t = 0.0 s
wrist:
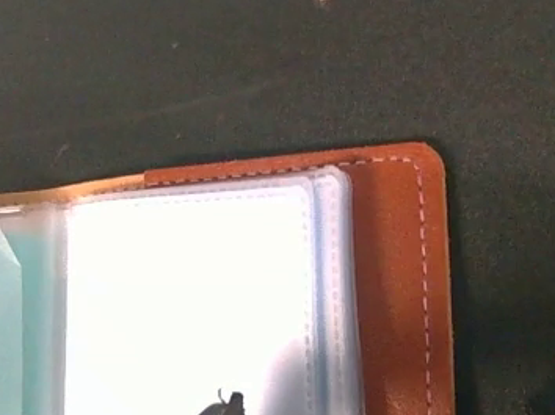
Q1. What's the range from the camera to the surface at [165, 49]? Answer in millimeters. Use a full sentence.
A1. Along the camera's viewing axis, the surface at [165, 49] is 134 millimetres out.

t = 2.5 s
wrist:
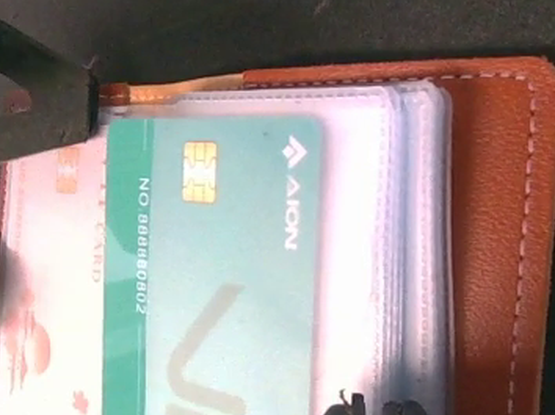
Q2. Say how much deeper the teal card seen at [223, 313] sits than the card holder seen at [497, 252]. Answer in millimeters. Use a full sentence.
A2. The front-to-back separation from the card holder seen at [497, 252] back to the teal card seen at [223, 313] is 25 millimetres.

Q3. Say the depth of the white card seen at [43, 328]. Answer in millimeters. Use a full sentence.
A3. In camera coordinates, the white card seen at [43, 328] has a depth of 159 millimetres.

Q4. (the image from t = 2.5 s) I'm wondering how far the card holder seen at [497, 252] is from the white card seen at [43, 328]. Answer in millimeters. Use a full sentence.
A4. The straight-line distance between the white card seen at [43, 328] and the card holder seen at [497, 252] is 117 millimetres.

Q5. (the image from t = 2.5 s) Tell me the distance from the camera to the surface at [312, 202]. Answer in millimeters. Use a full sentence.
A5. The picture puts the surface at [312, 202] at a depth of 101 millimetres.

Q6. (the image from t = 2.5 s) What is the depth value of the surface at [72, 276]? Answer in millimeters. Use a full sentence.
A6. Looking through the camera, the surface at [72, 276] is about 149 millimetres away.

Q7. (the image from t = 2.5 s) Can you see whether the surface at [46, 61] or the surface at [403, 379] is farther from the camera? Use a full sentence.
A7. Of the pair the surface at [46, 61] and the surface at [403, 379], the one farther out is the surface at [46, 61].

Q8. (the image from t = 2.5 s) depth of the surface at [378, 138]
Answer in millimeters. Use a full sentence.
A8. Measured from the camera, the surface at [378, 138] is 95 millimetres away.

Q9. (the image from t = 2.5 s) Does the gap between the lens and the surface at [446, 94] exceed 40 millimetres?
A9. yes

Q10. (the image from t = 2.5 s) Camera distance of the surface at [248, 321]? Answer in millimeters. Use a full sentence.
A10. The surface at [248, 321] lies at roughly 109 millimetres from the camera.

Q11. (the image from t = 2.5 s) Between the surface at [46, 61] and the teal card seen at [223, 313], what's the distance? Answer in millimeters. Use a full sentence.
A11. The teal card seen at [223, 313] lies at a distance from the surface at [46, 61] of about 75 millimetres.

